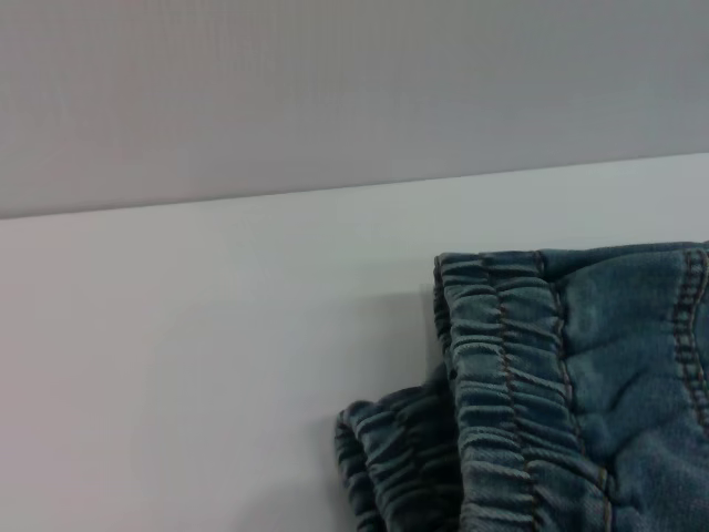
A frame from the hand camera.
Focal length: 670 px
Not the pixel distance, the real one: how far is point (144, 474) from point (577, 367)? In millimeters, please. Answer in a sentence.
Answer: distance from point (144, 474) to point (577, 367) is roughly 169 mm
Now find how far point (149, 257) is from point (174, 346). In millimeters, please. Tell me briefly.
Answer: Straight-line distance, point (174, 346) to point (149, 257): 53 mm.
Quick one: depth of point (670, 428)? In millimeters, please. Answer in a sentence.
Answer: From the viewpoint of this photo, point (670, 428) is 253 mm away.
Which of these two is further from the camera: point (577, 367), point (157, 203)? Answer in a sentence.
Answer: As for point (577, 367) and point (157, 203), the farther away is point (157, 203).
